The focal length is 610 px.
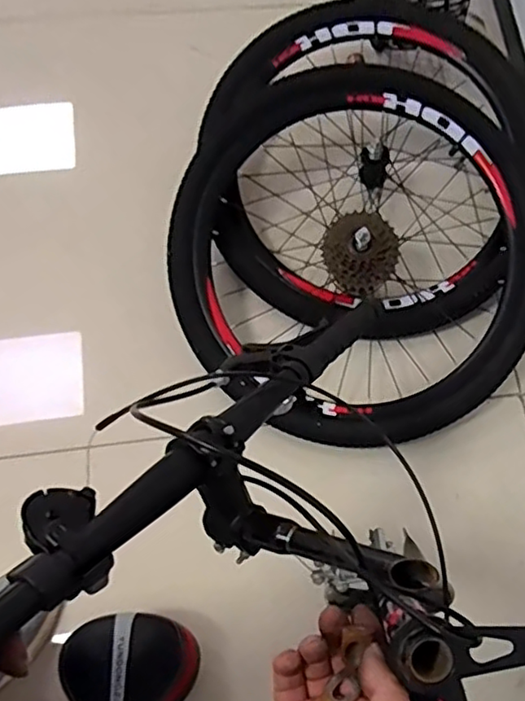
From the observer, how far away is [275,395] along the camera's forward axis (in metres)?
0.52

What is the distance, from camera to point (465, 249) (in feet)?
3.17

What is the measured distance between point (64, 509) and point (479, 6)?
1.22 m

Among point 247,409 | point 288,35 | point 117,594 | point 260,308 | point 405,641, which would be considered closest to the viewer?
point 405,641

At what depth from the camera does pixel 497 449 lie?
868 mm

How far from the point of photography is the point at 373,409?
866 mm

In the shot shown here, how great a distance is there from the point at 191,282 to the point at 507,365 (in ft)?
1.53

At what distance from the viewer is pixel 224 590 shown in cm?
83.2

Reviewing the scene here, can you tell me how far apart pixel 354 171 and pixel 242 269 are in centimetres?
24.1

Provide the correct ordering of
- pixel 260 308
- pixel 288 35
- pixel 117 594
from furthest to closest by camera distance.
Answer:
pixel 288 35
pixel 260 308
pixel 117 594

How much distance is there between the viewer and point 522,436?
0.87 metres

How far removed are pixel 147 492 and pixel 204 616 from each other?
0.48 metres

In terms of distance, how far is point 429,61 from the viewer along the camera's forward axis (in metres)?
1.14

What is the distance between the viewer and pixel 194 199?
0.95 meters

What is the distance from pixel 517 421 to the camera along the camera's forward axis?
882 millimetres

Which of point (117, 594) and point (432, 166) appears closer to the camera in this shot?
point (117, 594)

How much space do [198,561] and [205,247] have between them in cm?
44.4

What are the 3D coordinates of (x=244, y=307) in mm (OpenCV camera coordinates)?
(-23, -58, 934)

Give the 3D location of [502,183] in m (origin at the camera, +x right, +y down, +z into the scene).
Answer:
(0.350, -0.239, 0.900)

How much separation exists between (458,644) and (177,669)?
1.560 feet

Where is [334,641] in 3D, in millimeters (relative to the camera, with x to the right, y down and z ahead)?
(45, 187, 371)

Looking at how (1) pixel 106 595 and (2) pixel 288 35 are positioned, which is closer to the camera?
(1) pixel 106 595

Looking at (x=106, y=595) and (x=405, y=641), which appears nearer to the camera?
(x=405, y=641)
